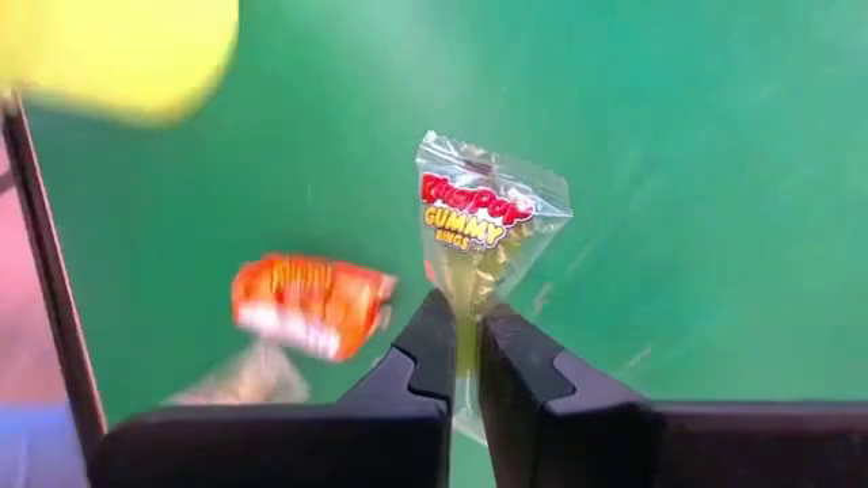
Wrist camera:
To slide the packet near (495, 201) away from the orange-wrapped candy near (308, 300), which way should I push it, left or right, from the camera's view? right
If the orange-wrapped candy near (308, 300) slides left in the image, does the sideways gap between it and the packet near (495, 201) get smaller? no
